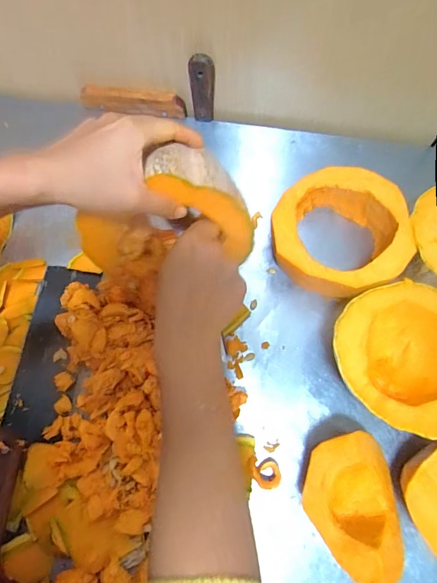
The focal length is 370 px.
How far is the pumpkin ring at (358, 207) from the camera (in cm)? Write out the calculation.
Endpoints: (271, 233), (413, 234)
Physical size ≈ 16.8 cm
Size in the image = sqrt((413 - 271)^2 + (234 - 233)^2) = 142 px
Depth = focal length * physical size / size in the image = 370 * 16.8 / 142 = 43.8 cm
